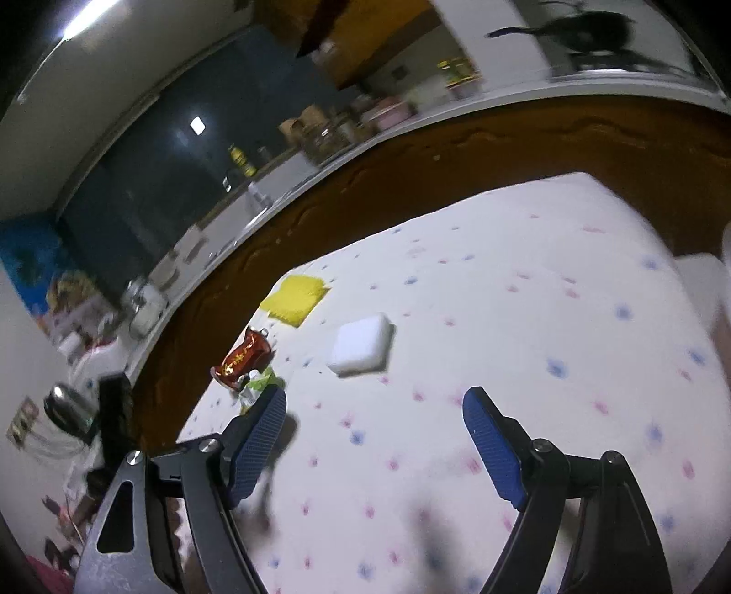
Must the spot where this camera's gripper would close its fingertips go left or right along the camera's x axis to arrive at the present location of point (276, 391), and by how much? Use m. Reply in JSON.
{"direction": "left", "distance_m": 0.039}

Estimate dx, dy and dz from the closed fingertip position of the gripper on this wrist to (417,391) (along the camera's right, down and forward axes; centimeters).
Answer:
(3.6, 2.7, 9.0)

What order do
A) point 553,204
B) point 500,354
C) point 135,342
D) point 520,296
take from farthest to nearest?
point 135,342
point 553,204
point 520,296
point 500,354

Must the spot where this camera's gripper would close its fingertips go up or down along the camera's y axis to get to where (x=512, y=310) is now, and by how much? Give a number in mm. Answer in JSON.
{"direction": "up", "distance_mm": 39}

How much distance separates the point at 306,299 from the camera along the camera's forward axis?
44.2 centimetres

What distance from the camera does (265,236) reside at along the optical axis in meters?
1.309

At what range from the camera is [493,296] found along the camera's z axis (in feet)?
0.803

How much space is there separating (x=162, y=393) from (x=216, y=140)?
1745 mm

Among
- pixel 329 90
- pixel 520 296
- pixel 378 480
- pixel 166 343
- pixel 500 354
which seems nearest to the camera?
pixel 378 480

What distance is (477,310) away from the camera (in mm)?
245

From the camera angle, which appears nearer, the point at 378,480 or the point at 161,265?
the point at 378,480

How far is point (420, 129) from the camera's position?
3.303ft

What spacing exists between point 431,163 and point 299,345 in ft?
3.566

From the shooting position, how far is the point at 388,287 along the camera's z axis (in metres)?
0.356

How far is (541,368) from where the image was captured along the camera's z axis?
16.9cm

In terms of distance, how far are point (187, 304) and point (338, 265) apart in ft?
3.851

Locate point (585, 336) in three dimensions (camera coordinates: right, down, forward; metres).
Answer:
(0.155, 0.017, 0.160)

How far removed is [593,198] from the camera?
24.0 centimetres

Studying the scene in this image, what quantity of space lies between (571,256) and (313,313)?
35.2cm

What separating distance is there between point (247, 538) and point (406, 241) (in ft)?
1.433

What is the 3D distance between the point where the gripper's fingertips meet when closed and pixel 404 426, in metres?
0.091

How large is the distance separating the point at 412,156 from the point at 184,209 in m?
1.613

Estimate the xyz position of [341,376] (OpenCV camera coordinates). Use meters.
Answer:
(-0.031, 0.065, 0.284)

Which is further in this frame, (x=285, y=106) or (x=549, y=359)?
(x=285, y=106)

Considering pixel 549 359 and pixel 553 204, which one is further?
pixel 553 204

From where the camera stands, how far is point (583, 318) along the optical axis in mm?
170

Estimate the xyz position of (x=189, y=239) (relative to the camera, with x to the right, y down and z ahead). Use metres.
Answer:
(-1.243, -0.504, 1.582)
